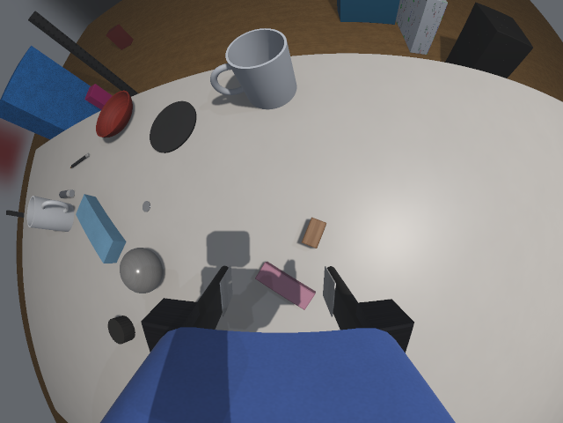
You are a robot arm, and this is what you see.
### From where this photo was taken, how far away is the coaster @ (172,127)? Round it.
0.34 meters.

### What's farther from the viewpoint: the block @ (285,285) or the coin @ (146,206)?
Looks like the coin.

### How far into the scene is the ball @ (141,270), counting from the camera? Round it.
About 0.25 meters.

### Distance of the cap @ (121,330) from the lens? Round it.
Depth: 0.28 meters.

### Estimate the depth separation of pixel (202,240) relative to pixel (132,270). Round it.
Roughly 0.05 meters farther from the camera.

### For this photo, is pixel (432,340) or pixel (70,336) closer to the camera?
Pixel (432,340) is nearer the lens.

